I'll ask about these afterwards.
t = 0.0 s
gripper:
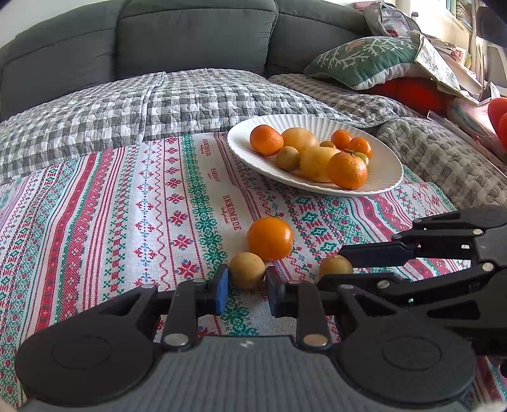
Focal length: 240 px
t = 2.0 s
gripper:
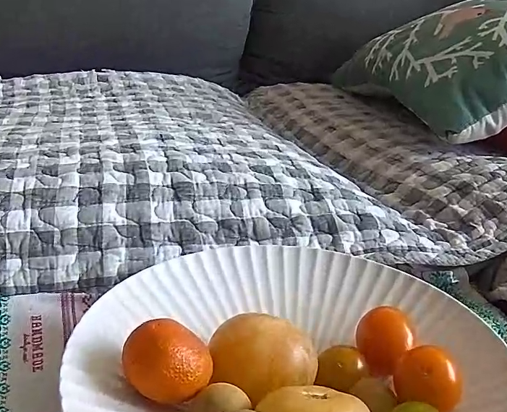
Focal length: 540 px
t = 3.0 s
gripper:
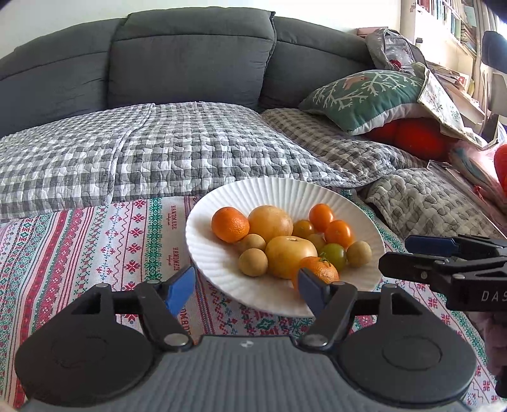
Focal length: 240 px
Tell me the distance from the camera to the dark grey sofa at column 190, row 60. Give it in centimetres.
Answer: 64.4
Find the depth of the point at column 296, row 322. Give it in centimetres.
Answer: 19.3
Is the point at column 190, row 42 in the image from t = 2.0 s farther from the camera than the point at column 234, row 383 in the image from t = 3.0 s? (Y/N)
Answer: Y
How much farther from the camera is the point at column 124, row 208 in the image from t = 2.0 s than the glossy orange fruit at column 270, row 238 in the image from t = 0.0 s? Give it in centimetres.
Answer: 16.9
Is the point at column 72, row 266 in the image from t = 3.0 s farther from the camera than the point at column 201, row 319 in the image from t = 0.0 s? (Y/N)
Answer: Y
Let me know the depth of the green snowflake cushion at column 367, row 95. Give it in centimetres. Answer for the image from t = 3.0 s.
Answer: 42.7
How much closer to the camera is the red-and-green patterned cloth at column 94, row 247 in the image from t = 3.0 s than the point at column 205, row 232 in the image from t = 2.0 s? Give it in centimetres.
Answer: 10.9
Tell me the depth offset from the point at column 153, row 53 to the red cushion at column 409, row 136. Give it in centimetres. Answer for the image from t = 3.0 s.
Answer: -16.0
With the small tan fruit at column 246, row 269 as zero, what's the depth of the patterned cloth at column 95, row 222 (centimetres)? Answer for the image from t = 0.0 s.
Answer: 4.3
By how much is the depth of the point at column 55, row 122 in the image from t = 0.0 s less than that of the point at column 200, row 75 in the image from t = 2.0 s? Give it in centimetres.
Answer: 52.2
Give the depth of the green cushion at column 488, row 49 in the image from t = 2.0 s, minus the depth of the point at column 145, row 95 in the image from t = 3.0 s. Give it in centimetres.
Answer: -17.7
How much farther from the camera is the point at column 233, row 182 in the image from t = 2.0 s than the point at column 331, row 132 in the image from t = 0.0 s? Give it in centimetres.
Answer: 5.2
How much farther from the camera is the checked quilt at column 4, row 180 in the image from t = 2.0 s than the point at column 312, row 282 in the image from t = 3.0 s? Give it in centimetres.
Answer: 21.6
